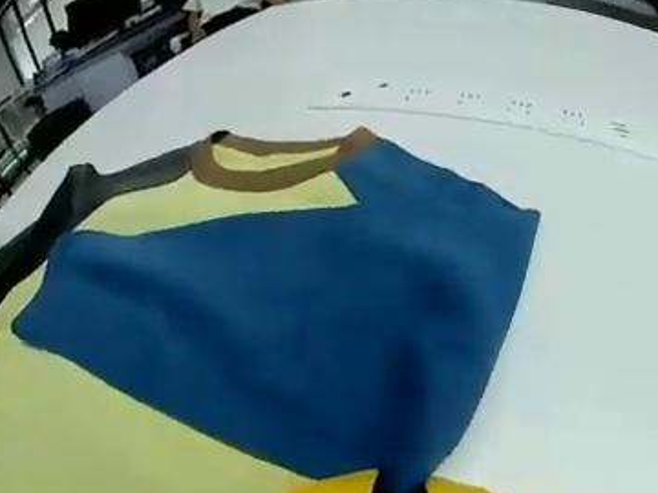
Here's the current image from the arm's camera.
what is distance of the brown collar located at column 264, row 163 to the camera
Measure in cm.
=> Depth: 25.3 centimetres.
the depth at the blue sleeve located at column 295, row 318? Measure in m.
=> 0.158 metres or so.
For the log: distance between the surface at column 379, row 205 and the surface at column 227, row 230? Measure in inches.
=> Just about 3.3 inches.
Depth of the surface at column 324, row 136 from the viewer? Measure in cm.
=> It's 27.4 centimetres away.
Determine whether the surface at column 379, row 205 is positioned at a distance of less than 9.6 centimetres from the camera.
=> no
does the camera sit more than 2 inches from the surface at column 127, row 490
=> yes
